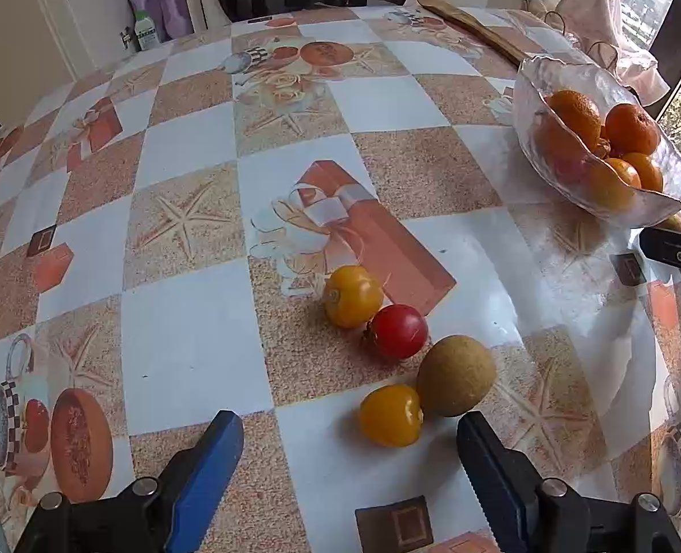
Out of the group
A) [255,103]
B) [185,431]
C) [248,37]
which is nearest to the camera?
[185,431]

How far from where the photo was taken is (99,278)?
0.485 feet

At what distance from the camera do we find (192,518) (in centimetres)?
6.4

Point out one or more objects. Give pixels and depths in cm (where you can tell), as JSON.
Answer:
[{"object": "brown round fruit", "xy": [455, 375], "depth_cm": 10.3}, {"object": "yellow tomato", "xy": [390, 415], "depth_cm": 10.2}, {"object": "table", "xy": [197, 344], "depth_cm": 13.1}, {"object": "glass bowl", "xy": [530, 103]}, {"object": "red tomato", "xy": [398, 331], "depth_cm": 11.7}]

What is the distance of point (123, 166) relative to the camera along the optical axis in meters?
0.188

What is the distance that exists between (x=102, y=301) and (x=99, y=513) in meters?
0.112

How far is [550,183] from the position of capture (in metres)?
0.167

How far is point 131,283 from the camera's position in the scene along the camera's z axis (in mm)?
146

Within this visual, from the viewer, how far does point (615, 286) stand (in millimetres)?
143

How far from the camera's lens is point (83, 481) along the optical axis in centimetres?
10.1

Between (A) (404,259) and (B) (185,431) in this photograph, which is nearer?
(B) (185,431)

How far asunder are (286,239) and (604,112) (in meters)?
0.234

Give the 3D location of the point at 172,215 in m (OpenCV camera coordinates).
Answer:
(-0.085, -0.033, 0.164)

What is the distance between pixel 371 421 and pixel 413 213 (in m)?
0.096

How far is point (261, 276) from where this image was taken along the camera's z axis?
0.145 meters

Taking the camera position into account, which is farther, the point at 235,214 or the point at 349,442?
the point at 235,214

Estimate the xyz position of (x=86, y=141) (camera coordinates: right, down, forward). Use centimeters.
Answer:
(-19.6, -11.3, 21.0)

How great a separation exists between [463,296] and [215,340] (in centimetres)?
10.2
